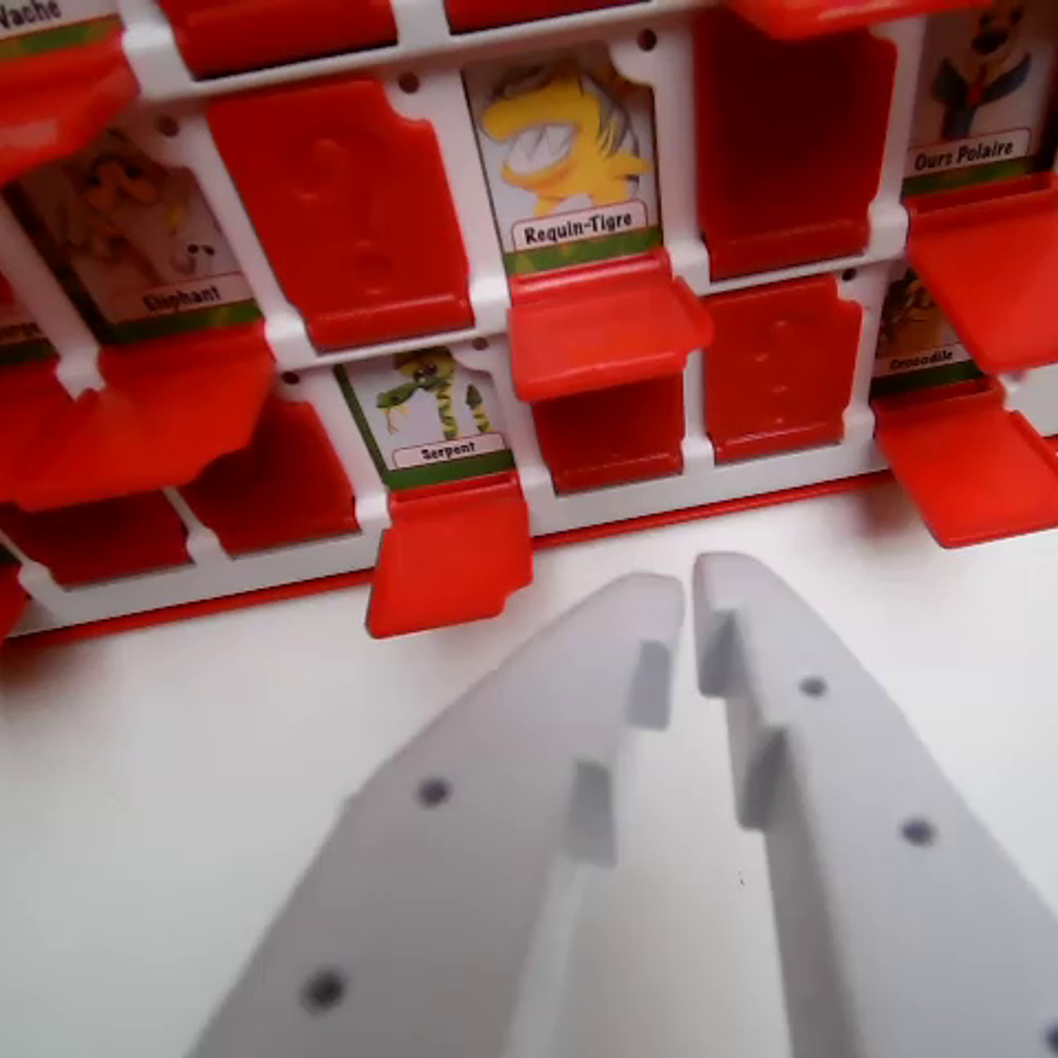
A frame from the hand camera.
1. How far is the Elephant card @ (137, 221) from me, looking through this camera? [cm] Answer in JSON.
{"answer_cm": 10.9}
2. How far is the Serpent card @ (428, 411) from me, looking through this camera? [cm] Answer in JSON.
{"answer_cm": 14.0}
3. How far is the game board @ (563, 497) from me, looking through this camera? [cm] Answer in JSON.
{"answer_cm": 14.9}
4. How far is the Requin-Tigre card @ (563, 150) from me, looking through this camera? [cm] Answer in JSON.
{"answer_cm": 11.1}
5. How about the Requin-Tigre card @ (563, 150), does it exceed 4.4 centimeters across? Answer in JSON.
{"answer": false}
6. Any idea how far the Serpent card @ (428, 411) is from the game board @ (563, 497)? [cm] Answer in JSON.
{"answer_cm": 3.0}
